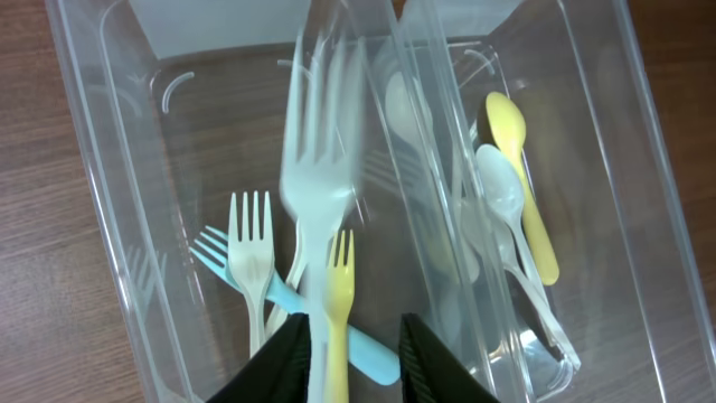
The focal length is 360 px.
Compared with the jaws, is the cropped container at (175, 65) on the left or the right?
left
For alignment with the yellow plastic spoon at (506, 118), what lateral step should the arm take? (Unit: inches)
4.6 inches right
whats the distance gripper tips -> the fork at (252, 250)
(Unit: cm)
14.6 centimetres
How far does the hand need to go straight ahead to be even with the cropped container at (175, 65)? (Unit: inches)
6.8 inches
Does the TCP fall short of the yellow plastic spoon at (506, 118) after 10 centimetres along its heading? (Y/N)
Y
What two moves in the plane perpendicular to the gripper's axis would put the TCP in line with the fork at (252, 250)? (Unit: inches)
2.6 inches left / 2.1 inches down
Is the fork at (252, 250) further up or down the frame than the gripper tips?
up
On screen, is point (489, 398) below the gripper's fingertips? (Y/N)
Y
